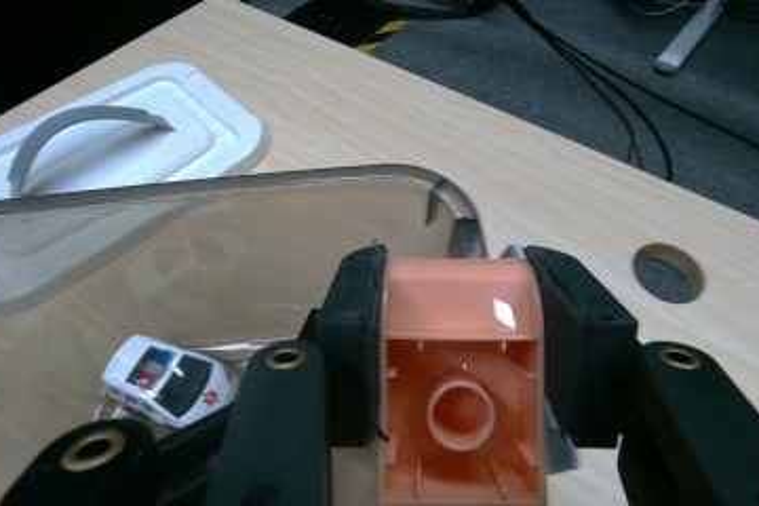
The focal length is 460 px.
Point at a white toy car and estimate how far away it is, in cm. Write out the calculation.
Position in the image: (167, 382)
Opposite edges: (157, 419), (180, 349)
Apparent size = sqrt((180 - 157)**2 + (419 - 349)**2) = 74 px
True size ~ 3.7 cm
Distance = focal length * true size / apparent size = 460 * 3.7 / 74 = 23.0 cm
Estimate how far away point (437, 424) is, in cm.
8.8
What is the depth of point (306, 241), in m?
0.227
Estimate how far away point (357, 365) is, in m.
0.073
